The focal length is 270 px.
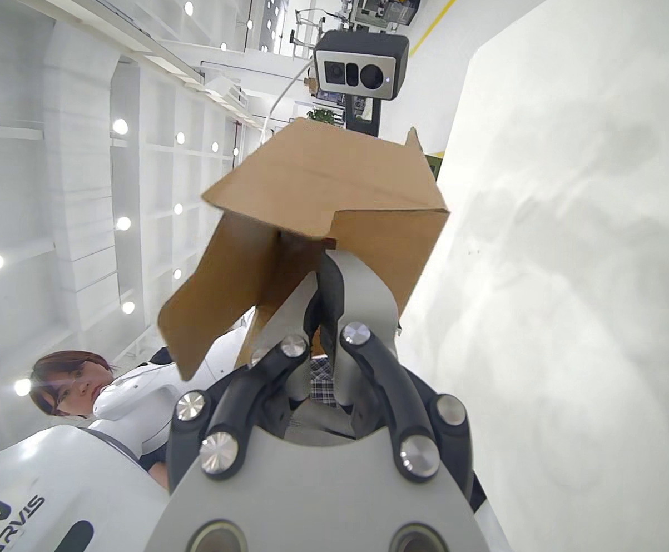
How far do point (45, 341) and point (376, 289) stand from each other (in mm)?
5341

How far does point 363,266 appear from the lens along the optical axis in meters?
0.11

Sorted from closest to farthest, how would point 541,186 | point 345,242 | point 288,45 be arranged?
point 345,242 < point 541,186 < point 288,45

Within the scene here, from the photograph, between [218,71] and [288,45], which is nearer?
[218,71]

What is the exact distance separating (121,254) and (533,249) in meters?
5.57

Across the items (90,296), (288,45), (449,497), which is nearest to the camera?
(449,497)

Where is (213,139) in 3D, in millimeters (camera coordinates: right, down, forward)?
(-2935, -3285, 6145)

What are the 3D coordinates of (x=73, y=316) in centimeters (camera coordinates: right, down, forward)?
(-392.1, 60.5, 371.2)

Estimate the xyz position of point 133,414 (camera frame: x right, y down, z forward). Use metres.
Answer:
(-0.329, 0.226, 0.413)

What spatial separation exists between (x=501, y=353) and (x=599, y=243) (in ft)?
0.55

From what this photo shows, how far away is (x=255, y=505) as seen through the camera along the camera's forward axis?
50 millimetres

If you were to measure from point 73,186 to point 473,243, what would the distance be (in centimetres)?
496.3

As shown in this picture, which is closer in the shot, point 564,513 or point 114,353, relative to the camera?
point 564,513

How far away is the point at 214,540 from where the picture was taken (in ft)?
0.15

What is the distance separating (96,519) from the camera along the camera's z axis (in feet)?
0.81

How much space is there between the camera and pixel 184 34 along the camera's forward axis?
13.941 feet

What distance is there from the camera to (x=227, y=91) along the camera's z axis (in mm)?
5071

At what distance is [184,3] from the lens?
4.02 meters

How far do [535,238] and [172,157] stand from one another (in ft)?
20.37

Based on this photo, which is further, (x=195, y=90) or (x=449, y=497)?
(x=195, y=90)

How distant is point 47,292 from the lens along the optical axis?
11.130 ft

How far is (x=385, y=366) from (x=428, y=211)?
7.4 cm

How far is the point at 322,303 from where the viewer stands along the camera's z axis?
0.375ft
